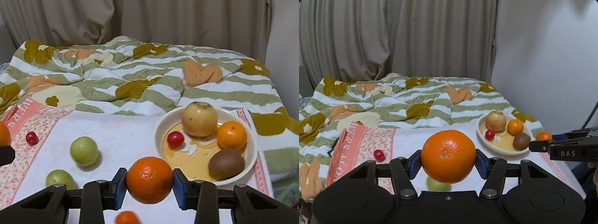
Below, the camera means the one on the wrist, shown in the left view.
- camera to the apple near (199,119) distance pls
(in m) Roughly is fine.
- 0.36 metres
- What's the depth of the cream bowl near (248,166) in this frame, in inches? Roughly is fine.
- 11 inches
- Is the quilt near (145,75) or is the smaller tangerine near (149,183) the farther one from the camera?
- the quilt
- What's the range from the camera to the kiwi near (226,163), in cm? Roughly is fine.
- 30 centimetres
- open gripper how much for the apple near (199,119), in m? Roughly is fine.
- 0.07 metres
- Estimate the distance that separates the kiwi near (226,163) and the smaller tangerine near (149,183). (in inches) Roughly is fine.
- 9 inches
